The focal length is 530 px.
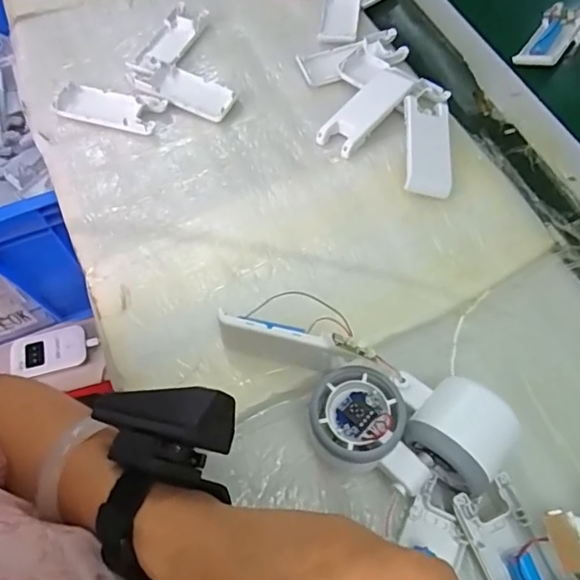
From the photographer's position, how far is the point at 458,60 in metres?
0.524

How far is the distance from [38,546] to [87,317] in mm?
536

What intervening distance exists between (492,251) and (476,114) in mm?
155

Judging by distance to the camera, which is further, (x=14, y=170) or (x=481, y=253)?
(x=14, y=170)

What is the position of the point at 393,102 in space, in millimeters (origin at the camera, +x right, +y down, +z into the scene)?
(95, -171, 481)

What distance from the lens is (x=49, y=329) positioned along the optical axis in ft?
2.307

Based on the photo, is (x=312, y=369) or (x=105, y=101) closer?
(x=312, y=369)

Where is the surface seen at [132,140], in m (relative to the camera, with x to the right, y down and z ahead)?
(-0.147, -0.140, 0.491)

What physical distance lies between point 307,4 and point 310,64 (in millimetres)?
105

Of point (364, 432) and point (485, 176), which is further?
point (485, 176)

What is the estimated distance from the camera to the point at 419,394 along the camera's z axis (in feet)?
1.127

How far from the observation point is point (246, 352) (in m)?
0.383

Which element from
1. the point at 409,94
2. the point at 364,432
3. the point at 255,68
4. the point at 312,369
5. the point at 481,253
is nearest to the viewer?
the point at 364,432

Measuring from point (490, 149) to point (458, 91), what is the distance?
0.071 meters

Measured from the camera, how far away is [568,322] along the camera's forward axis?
0.394 m

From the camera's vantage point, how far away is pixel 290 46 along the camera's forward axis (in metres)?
0.540

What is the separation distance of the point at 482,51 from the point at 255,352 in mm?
388

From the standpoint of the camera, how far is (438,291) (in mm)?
404

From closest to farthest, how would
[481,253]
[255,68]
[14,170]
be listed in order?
[481,253], [255,68], [14,170]

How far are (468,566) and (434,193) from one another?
27.5 cm

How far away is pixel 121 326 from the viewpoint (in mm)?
405

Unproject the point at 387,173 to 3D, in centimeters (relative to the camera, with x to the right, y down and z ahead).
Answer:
(8.4, -10.0, 45.4)

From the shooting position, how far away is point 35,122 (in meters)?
0.507
